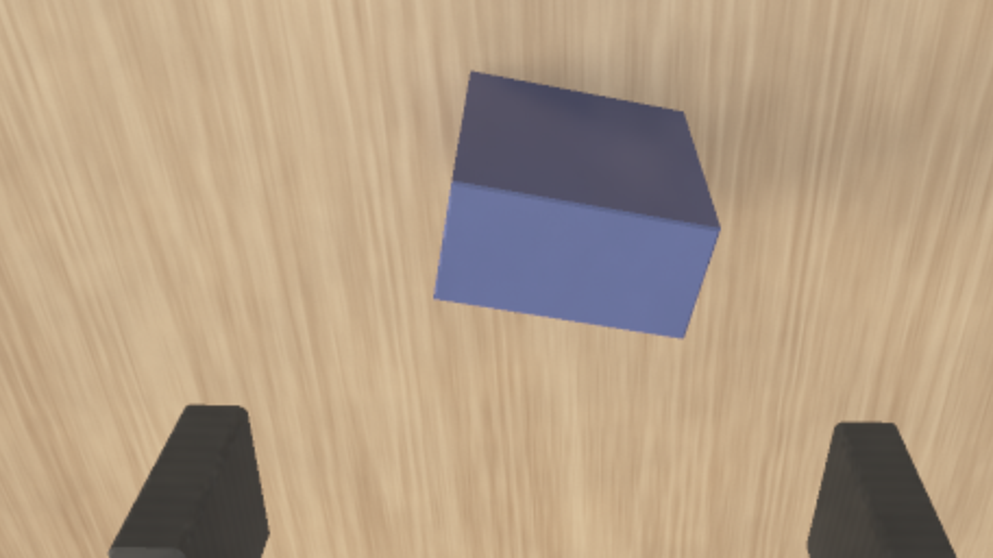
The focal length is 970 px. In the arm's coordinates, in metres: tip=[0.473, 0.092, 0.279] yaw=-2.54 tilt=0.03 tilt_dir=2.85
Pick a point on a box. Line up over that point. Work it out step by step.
Box: at (575, 210)
Going straight down, the gripper lands at: (540, 44)
Gap right in the image ~ 0.009 m
Gap up in the image ~ -0.016 m
Image right, in the arm's axes = (cos(yaw), sin(yaw)) = (cos(-2.54), sin(-2.54)) = (-0.824, -0.566)
Image up, in the arm's axes = (-sin(yaw), cos(yaw)) = (0.566, -0.824)
Move = gap right * image right + gap up * image up = 0.009 * (-0.824, -0.566) + (-0.016) * (0.566, -0.824) = (-0.016, 0.008) m
Goal = tip + move = (0.473, 0.092) + (-0.016, 0.008) = (0.457, 0.100) m
Distance to move = sqrt((-0.016)**2 + 0.008**2) = 0.018 m
Lined up to begin with (within 0.02 m)? 0.018 < 0.02, so yes
